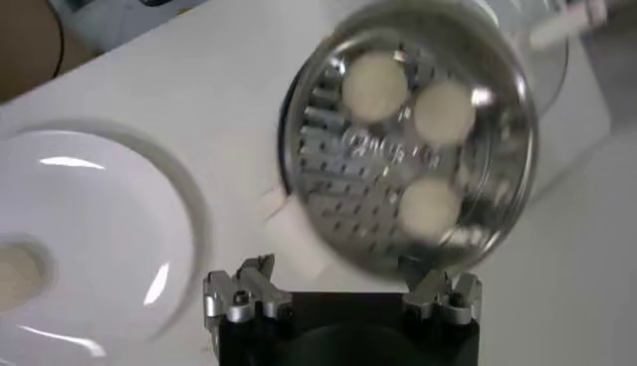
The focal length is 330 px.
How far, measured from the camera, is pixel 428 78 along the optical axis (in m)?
0.416

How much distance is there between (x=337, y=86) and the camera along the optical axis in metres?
0.386

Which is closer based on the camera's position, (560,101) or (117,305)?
(117,305)

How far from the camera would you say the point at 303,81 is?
0.315 meters

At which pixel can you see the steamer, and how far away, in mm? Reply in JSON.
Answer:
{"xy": [368, 169], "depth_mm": 407}

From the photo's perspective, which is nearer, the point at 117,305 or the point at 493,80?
the point at 493,80

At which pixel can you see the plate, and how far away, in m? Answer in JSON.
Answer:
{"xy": [91, 229], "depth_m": 0.451}

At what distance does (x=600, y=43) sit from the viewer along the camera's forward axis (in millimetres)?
704

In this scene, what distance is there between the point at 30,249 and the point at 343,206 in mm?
418

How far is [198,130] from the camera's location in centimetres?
49.0

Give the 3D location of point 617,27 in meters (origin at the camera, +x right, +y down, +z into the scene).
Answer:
(0.648, -0.350, 0.721)

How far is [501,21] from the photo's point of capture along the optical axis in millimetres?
627

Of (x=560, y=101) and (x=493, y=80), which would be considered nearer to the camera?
(x=493, y=80)

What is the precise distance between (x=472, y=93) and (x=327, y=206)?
243 mm

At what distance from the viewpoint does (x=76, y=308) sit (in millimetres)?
451

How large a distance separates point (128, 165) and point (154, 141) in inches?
1.97

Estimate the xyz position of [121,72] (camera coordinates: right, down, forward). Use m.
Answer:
(-0.281, -0.161, 0.459)

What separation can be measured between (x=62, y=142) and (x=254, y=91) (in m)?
0.263

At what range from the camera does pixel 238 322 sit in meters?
0.141
